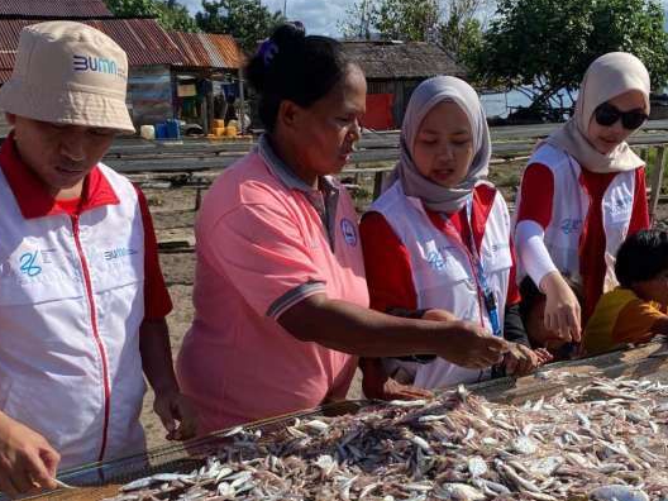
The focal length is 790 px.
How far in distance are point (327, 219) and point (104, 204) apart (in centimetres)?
63

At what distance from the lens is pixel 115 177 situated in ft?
7.15

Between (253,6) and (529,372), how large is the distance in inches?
1679

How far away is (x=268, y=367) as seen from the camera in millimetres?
2211

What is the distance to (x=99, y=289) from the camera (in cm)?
199

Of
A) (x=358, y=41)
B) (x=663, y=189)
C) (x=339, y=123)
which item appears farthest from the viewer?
(x=358, y=41)

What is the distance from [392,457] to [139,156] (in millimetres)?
10654

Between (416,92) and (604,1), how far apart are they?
104 feet

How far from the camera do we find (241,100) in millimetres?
19964

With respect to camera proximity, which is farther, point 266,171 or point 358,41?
point 358,41

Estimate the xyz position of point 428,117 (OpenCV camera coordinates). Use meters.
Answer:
(0.30, -0.42, 2.51)

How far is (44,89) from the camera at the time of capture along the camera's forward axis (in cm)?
180

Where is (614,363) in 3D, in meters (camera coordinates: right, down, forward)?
(1.00, 0.41, 2.83)

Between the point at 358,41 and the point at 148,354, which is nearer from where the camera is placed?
the point at 148,354

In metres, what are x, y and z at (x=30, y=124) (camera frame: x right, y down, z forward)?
(-0.71, -0.30, 1.85)

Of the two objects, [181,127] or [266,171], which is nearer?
[266,171]

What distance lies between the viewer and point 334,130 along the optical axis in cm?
217

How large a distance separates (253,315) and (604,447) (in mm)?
1017

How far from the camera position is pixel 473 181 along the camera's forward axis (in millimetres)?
2602

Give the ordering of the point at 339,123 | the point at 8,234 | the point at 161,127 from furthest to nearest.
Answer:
1. the point at 161,127
2. the point at 339,123
3. the point at 8,234

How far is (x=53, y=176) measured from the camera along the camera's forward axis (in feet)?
6.22

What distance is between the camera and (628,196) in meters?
3.31

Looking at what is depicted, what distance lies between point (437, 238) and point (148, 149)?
11200 mm
